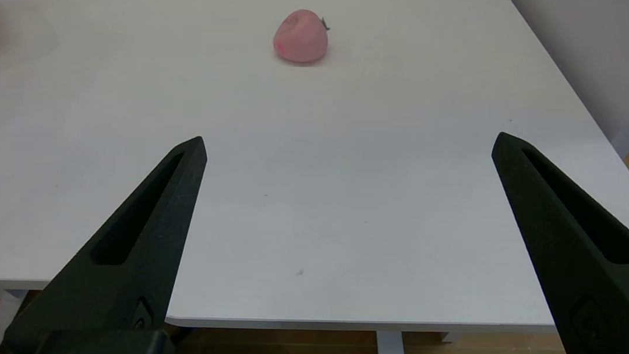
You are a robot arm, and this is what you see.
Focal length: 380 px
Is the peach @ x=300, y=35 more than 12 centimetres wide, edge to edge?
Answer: no
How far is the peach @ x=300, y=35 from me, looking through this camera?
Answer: 39.6 centimetres
